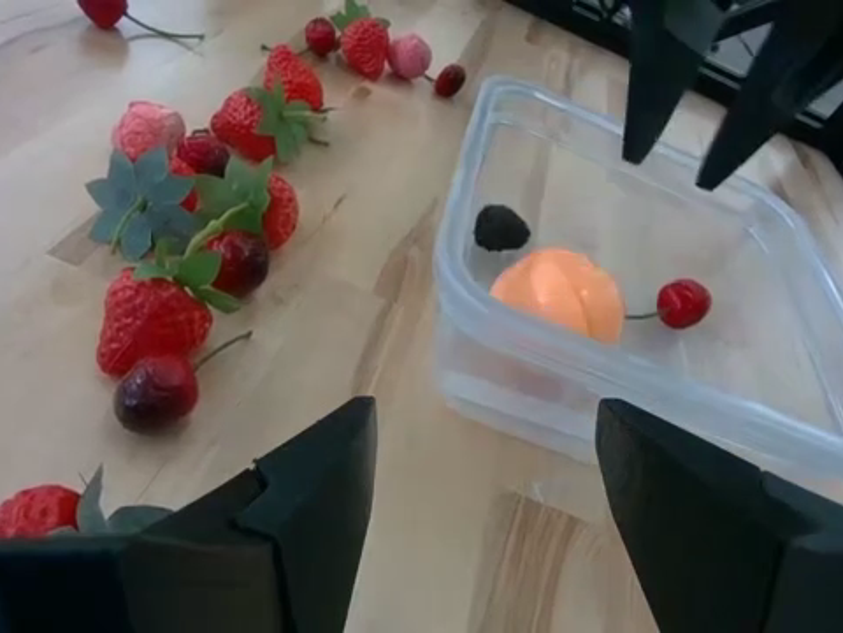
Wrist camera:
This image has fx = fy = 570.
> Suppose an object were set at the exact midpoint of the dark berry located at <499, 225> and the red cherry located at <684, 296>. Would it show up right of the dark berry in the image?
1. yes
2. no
1
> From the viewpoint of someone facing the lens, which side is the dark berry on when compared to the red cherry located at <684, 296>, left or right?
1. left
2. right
2
